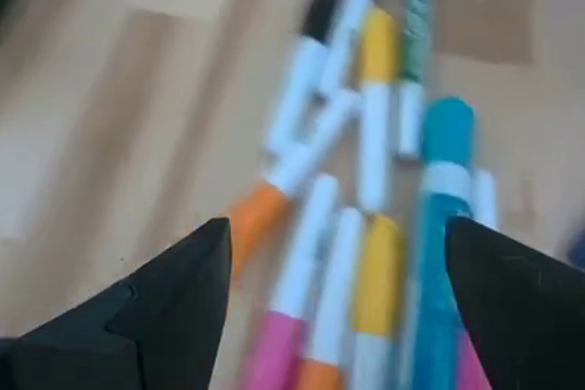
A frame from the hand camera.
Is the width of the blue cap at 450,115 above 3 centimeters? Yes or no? no
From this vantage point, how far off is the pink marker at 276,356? Approximately 14.1 centimeters.
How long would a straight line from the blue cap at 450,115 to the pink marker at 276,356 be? I get 10.0 centimeters.
